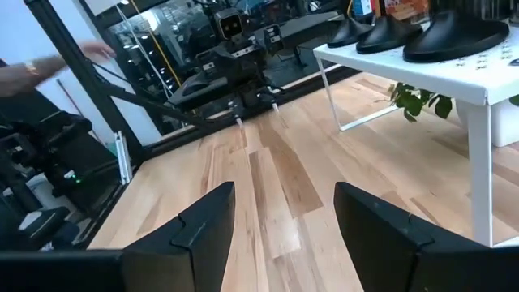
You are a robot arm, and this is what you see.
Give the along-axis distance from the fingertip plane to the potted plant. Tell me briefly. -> Close to 26 centimetres.
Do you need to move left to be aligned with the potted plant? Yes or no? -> No
